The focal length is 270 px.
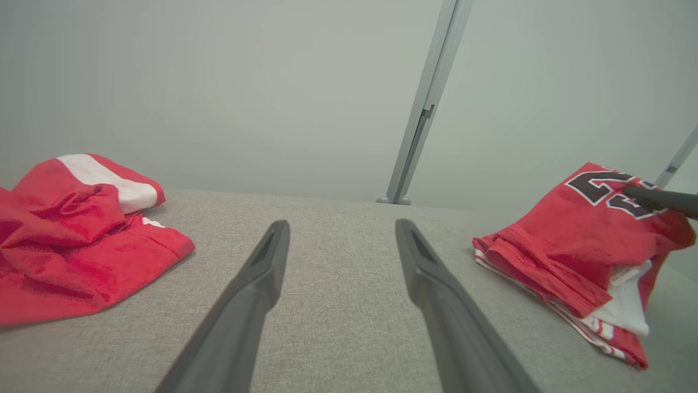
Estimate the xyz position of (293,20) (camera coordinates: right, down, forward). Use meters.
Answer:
(-0.110, -0.368, 0.514)

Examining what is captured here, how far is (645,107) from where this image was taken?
30.64 inches

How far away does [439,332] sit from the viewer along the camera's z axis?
67 mm

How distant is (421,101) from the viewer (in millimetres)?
651

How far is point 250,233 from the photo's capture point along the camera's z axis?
29.9 cm

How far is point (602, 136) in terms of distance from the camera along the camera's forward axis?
803 mm

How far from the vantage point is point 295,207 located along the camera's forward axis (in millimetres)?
379

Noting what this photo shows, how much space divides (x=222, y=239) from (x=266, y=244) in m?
0.220

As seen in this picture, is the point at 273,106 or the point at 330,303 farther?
the point at 273,106

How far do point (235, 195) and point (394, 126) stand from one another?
1.427 feet

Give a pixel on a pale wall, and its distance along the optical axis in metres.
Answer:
(246, 82), 0.553 metres

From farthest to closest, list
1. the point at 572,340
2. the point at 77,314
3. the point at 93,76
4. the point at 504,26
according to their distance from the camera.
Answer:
the point at 504,26
the point at 93,76
the point at 572,340
the point at 77,314

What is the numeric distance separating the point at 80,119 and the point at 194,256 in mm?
542

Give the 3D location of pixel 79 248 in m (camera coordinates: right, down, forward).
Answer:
(-0.224, 0.033, 0.213)

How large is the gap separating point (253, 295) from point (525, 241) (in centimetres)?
31.4

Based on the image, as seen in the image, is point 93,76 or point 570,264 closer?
point 570,264

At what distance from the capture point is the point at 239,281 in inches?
2.89

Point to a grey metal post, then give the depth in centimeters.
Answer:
(425, 103), 66.1 centimeters

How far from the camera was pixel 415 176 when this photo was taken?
767mm
